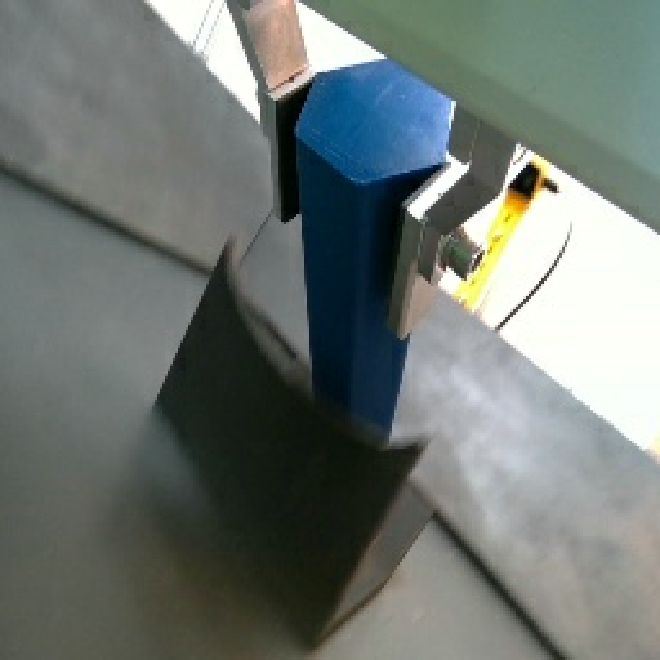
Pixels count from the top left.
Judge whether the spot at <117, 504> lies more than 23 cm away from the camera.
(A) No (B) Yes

A

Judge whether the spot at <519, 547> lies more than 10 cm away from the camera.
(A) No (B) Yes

B

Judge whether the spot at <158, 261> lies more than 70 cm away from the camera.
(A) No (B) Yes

A

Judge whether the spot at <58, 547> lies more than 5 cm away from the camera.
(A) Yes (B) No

A

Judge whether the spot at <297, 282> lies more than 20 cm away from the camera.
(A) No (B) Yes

B

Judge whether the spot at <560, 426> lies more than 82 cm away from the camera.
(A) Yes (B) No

B

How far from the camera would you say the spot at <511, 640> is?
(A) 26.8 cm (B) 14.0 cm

A

